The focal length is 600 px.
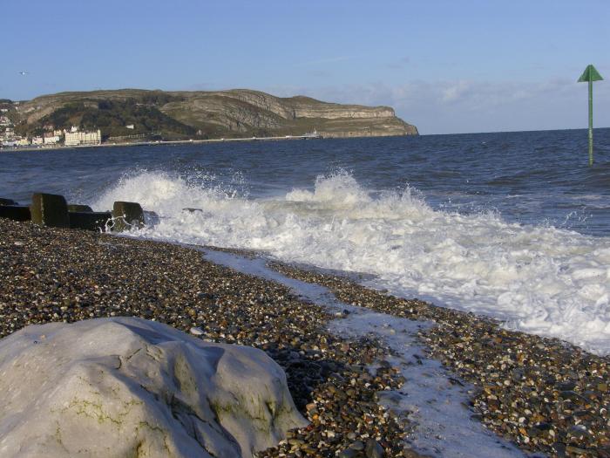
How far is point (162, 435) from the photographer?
2.89 m

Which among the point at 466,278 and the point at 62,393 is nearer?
the point at 62,393

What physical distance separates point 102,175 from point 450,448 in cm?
3332

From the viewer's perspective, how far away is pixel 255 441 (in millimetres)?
3479

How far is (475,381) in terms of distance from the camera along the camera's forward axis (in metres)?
4.95

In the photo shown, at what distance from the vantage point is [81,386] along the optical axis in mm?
2941

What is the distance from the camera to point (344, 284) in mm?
8664

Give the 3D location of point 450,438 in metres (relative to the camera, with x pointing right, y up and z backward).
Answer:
(0.97, -1.40, -3.99)

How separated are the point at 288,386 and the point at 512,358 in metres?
2.38

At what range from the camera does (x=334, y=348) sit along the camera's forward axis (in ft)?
17.7

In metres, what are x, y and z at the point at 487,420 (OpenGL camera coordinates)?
(1.31, -1.37, -4.29)

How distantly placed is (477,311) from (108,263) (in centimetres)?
508

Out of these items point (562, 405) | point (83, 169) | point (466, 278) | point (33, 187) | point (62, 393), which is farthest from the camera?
point (83, 169)

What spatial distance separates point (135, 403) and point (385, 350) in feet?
10.3

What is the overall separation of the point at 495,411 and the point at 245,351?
1.93 meters

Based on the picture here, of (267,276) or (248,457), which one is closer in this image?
(248,457)

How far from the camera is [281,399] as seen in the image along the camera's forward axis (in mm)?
3762

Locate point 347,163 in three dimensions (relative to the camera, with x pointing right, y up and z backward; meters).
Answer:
(2.77, 4.28, -39.12)

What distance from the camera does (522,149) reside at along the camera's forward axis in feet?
151

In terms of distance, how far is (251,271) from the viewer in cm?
947

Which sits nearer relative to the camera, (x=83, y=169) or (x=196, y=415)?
(x=196, y=415)

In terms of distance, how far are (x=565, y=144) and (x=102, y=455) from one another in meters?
54.8

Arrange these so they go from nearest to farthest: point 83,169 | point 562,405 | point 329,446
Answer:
point 329,446
point 562,405
point 83,169
